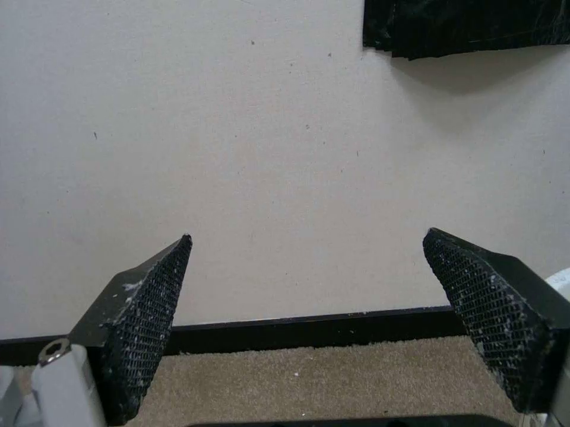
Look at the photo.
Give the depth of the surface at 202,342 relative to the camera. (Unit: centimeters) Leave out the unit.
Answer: 57.7
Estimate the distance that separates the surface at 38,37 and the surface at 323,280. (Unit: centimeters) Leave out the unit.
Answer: 52.8
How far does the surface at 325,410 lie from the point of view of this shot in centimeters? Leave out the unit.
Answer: 47.7
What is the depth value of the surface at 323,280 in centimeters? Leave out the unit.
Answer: 53.4
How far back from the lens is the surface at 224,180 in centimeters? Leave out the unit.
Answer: 47.8
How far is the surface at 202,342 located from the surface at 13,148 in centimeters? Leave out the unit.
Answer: 40.8
